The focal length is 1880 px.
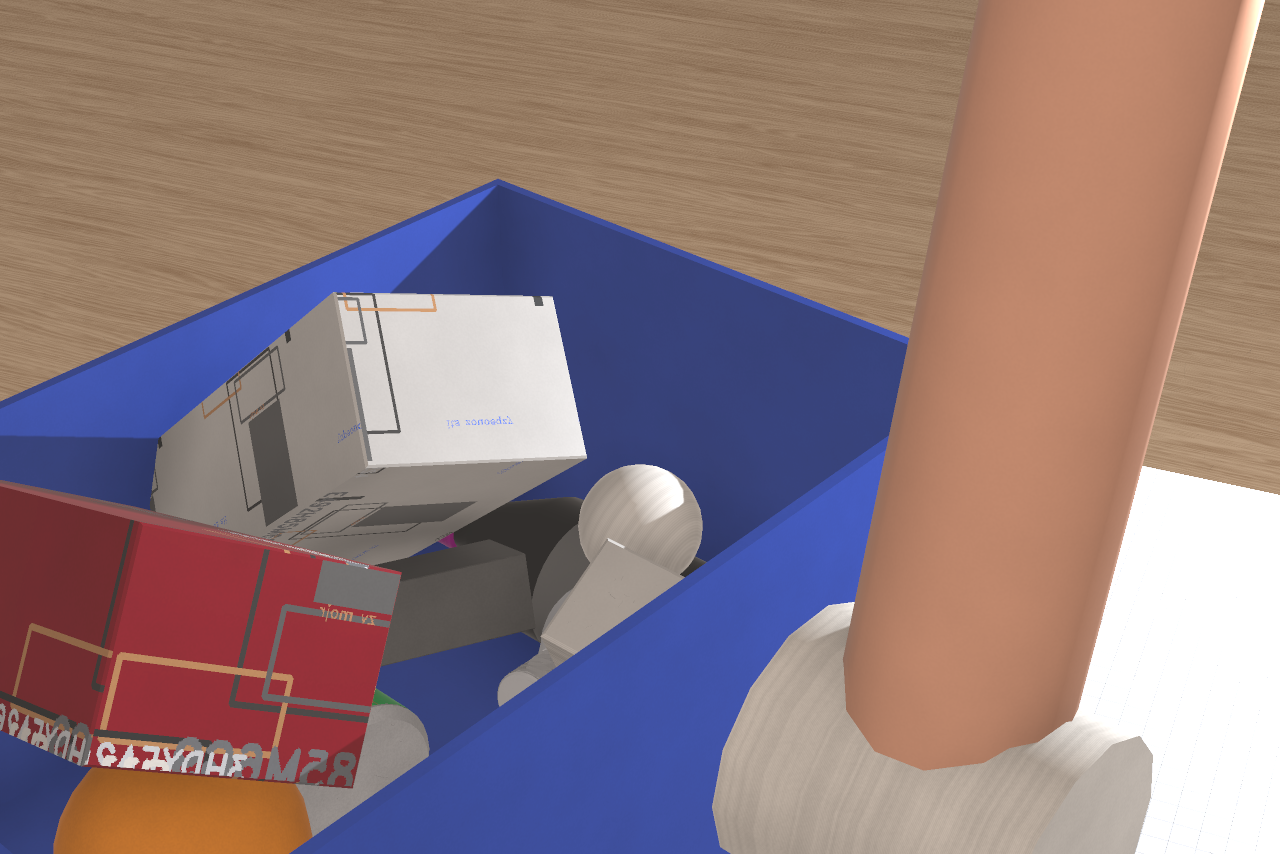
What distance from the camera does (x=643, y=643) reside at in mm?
570

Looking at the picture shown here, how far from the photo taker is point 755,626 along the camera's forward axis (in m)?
0.619

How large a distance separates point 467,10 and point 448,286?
262.5 centimetres

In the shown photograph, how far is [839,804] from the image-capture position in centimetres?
49.0

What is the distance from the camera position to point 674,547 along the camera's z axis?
0.682 meters

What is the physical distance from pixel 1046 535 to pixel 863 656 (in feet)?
0.208

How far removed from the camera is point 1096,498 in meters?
0.454

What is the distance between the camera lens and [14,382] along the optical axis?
2.261 meters

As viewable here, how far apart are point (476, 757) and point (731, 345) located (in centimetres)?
28.9

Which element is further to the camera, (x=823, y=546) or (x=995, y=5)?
(x=823, y=546)

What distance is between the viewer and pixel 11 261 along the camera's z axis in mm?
2533

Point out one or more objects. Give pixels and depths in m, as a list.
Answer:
- ball (643, 516): 0.678 m

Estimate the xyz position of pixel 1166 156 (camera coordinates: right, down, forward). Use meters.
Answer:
(0.118, -0.061, 0.421)

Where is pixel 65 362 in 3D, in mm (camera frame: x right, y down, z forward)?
(-705, -79, 2301)

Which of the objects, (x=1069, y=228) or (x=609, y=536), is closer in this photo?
(x=1069, y=228)

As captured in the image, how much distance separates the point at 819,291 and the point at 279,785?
6.169 ft

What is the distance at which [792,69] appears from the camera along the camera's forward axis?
3.100 meters
